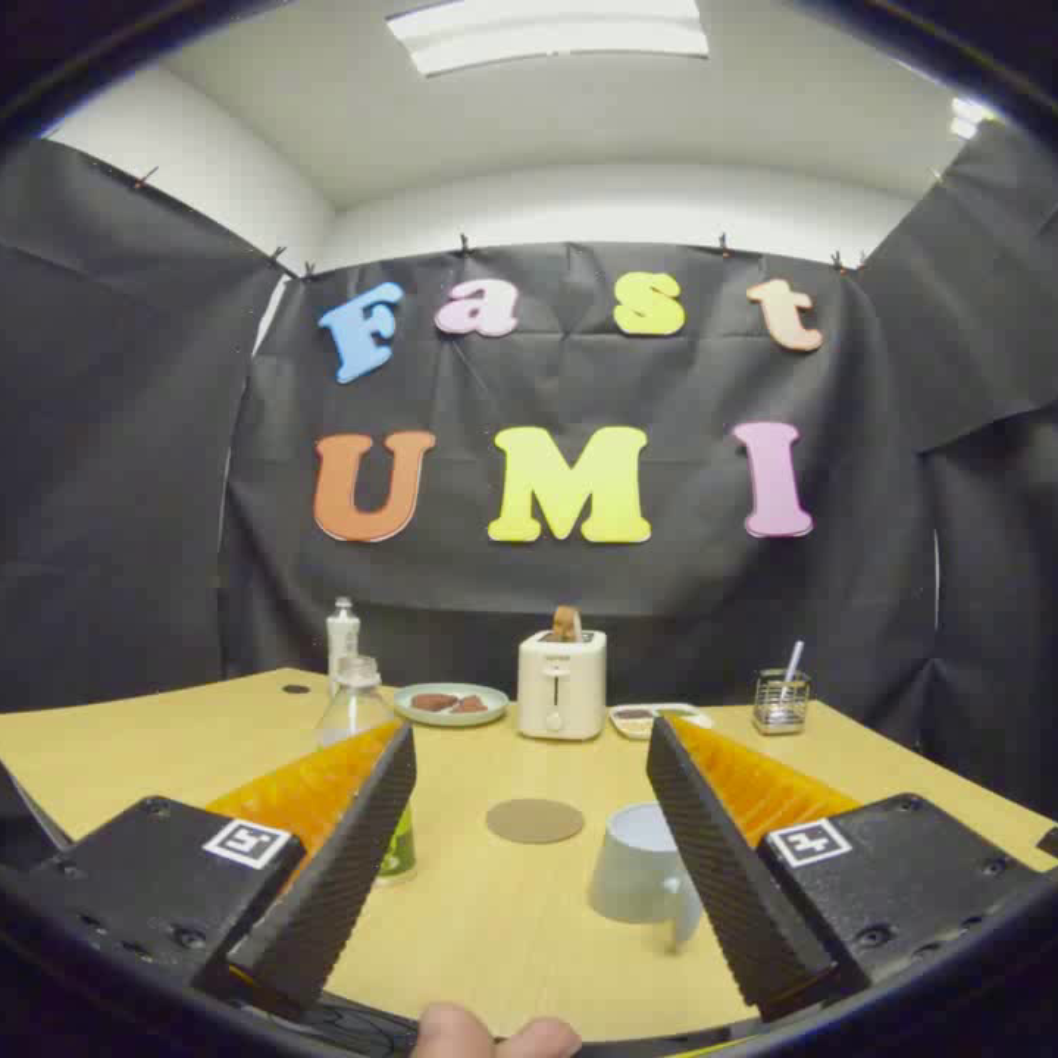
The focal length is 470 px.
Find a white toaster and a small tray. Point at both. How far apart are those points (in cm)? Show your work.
White toaster: pixel (560, 684), depth ≈ 65.8 cm
Small tray: pixel (634, 722), depth ≈ 68.8 cm
Offset in the image plane ≈ 15.3 cm
Depth offset = 68.8 - 65.8 = 3.0 cm
Distance = √(offset in the image plane² + depth offset²) = √(15.3² + 3.0²) = 15.6 cm
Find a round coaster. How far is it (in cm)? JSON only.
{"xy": [534, 820], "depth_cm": 38.1}
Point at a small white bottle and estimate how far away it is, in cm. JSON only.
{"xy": [341, 641], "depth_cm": 78.3}
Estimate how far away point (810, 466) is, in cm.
92.3
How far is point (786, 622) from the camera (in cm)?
87.9
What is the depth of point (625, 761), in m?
0.539
